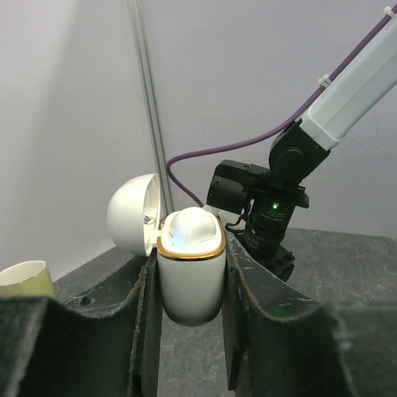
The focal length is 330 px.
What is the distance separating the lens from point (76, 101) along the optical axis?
2.594ft

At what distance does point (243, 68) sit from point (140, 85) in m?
0.324

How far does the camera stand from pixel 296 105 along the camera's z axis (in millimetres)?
775

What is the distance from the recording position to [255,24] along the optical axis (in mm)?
767

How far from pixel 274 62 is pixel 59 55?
1.660ft

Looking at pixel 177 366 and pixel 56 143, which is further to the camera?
pixel 56 143

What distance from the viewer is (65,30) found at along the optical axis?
757mm

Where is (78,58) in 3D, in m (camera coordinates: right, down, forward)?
(-0.295, -0.343, 0.789)

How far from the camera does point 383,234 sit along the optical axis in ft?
2.475

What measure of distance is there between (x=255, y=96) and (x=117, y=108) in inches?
14.97

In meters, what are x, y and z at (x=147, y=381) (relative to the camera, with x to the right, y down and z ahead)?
(-0.014, 0.048, 0.084)

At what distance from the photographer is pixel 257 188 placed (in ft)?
1.435

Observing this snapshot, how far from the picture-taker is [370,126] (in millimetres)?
704

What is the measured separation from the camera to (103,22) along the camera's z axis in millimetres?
842

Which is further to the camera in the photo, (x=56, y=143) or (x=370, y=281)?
(x=56, y=143)

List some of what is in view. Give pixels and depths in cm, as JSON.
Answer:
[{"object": "case", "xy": [192, 285], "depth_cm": 10.3}, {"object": "lid", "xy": [131, 213], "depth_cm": 11.0}]

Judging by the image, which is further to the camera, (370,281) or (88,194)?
(88,194)

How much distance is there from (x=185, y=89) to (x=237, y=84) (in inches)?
6.39
